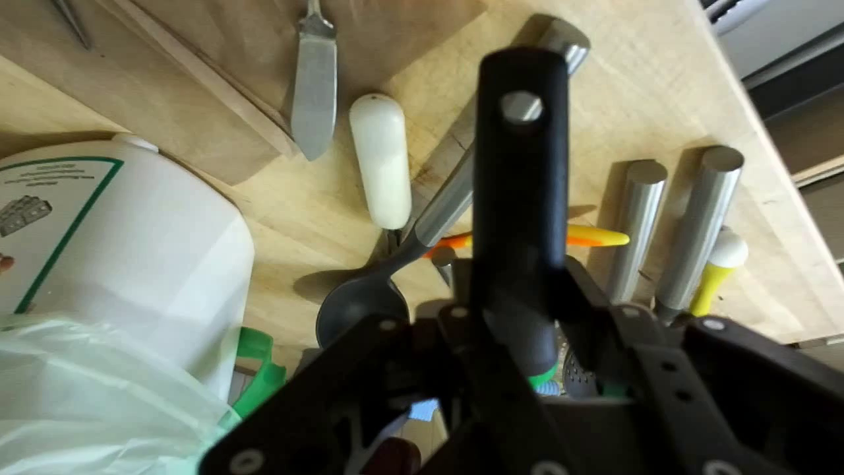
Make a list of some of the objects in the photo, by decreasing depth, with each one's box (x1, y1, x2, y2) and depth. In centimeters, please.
black ladle: [316, 147, 474, 348]; 42.4 cm
yellow white utensil: [690, 227, 749, 317]; 33.9 cm
green plastic handle: [232, 327, 286, 418]; 33.1 cm
orange yellow utensil: [434, 224, 630, 249]; 31.6 cm
silver handled utensil: [409, 18, 591, 247]; 28.3 cm
silver handled utensil: [606, 160, 667, 303]; 28.3 cm
silver handled utensil: [655, 146, 744, 323]; 27.7 cm
white plastic container: [0, 134, 254, 399]; 25.1 cm
translucent plastic bag: [0, 314, 239, 475]; 19.4 cm

